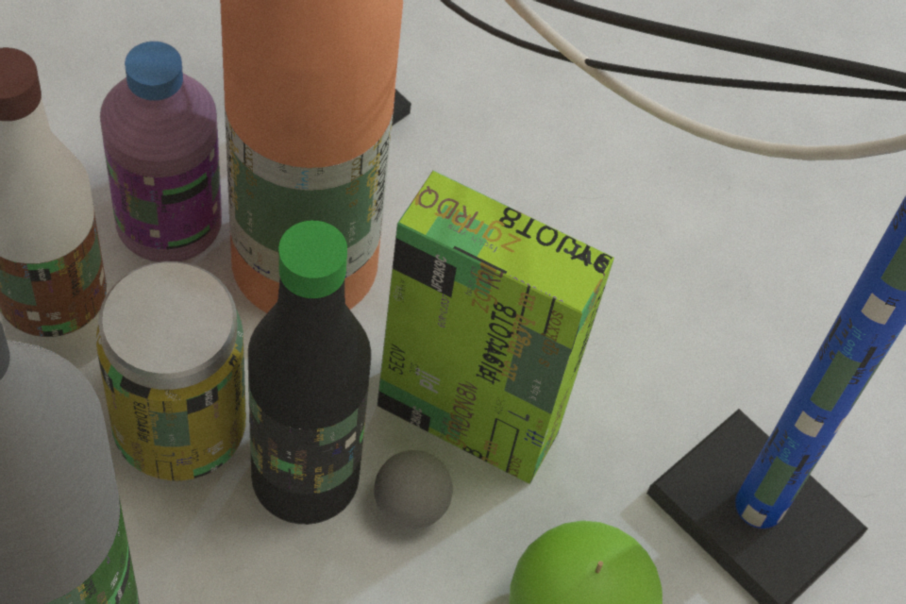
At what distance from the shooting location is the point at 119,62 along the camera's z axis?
1063mm

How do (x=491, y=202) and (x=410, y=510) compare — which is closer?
(x=491, y=202)

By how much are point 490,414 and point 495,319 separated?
3.70 inches

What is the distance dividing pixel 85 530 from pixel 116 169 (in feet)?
0.96

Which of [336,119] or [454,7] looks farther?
[454,7]

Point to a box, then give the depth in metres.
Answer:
[486, 324], 0.823 metres

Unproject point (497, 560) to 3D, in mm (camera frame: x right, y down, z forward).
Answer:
(24, 141, 910)

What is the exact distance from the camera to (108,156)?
36.35 inches

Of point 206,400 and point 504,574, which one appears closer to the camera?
point 206,400

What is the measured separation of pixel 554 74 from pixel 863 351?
0.40 meters

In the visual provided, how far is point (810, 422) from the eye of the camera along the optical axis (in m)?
0.81

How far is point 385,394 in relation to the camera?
3.067ft

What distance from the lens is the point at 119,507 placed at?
0.74 metres

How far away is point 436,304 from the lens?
0.83m

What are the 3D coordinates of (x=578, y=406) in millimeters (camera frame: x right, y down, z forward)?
(73, 60, 964)

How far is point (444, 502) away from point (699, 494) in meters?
0.14

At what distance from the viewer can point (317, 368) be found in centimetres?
77.8

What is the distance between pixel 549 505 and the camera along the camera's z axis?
0.93 m
